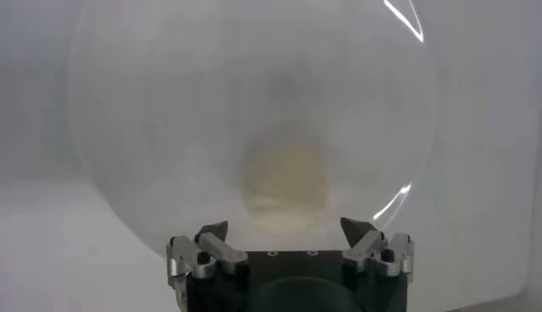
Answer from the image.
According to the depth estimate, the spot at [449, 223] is 32.5 cm from the camera.
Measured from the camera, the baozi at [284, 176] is 26.3 cm away.
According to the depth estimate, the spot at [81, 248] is 22.8 cm from the camera.
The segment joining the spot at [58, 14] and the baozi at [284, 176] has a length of 21.9 cm.
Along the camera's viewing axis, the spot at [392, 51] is 26.9 cm out.
